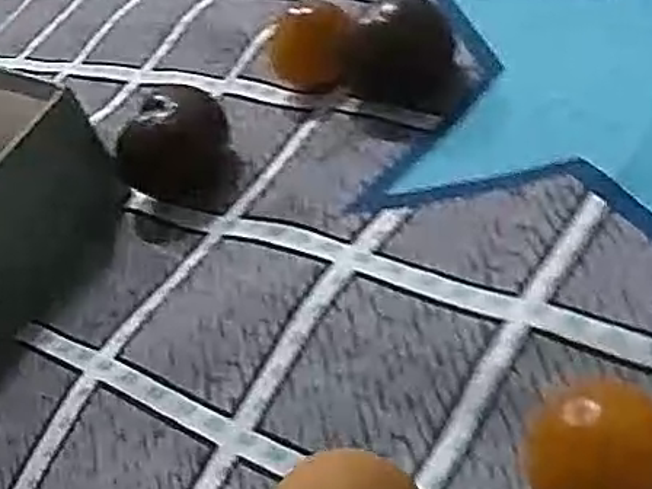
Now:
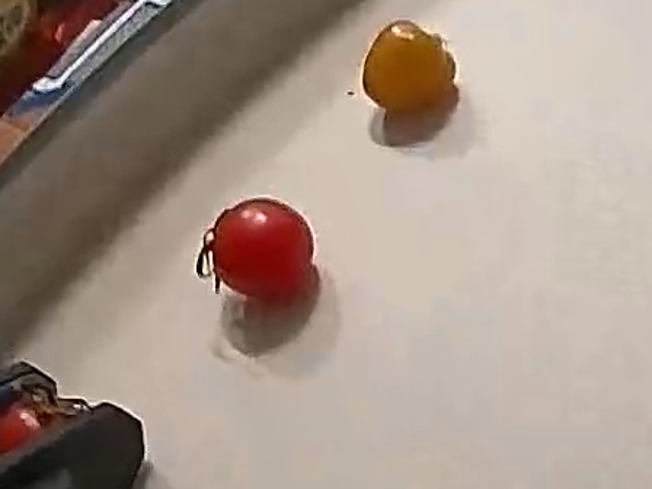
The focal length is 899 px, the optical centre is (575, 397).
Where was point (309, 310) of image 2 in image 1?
out of view
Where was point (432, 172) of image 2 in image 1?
out of view
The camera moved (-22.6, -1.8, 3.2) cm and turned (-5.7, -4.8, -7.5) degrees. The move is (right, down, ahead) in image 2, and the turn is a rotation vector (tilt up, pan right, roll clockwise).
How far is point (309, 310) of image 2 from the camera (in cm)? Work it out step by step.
Same point in image 1: out of view, so can't triangulate
Depth ~ 17.5 cm
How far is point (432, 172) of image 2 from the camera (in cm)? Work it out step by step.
Same point in image 1: out of view, so can't triangulate
Depth ~ 18.6 cm
